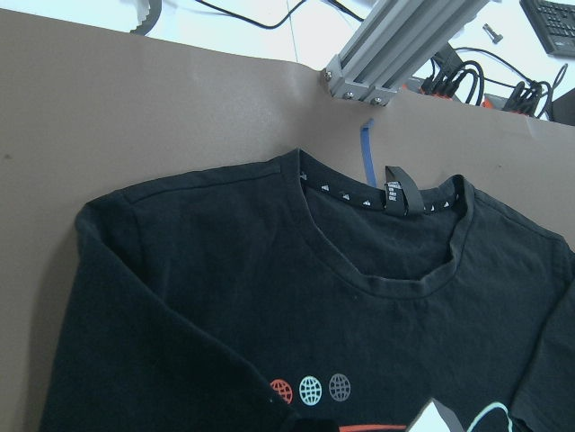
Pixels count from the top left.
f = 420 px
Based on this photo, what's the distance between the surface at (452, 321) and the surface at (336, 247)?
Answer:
roughly 0.121 m
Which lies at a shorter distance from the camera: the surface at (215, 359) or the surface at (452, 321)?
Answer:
the surface at (215, 359)
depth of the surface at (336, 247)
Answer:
roughly 0.333 m
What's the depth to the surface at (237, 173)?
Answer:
roughly 0.318 m
